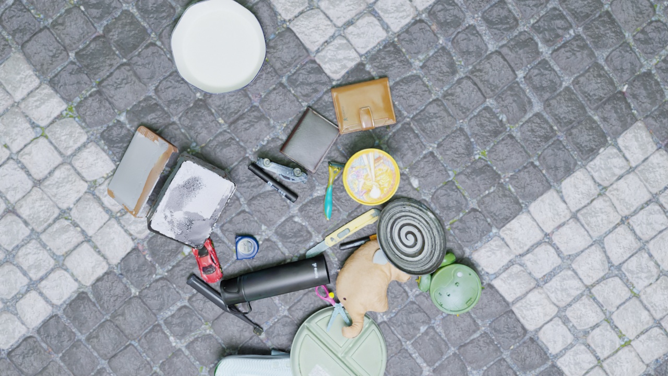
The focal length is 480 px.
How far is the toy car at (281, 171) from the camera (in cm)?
107.1
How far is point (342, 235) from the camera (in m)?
1.099
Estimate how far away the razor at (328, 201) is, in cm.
108.9
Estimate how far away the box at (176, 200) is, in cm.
104.3
